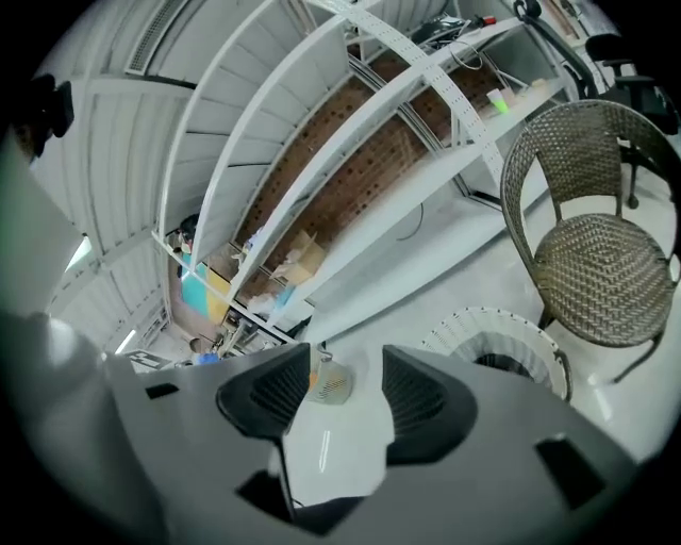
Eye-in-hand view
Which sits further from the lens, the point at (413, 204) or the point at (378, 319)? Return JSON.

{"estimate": "point at (378, 319)"}

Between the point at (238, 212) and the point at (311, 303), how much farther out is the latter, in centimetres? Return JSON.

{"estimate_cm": 68}

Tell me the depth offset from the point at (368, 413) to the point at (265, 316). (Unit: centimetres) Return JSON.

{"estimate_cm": 64}

